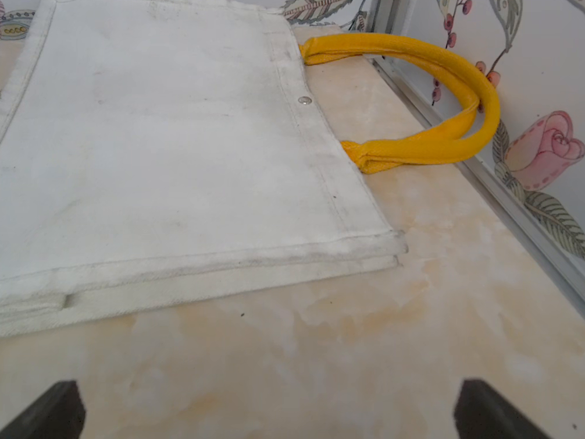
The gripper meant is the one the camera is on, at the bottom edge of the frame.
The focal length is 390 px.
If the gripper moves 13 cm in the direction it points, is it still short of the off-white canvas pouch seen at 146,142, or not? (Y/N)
Y
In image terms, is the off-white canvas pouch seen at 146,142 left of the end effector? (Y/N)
Y
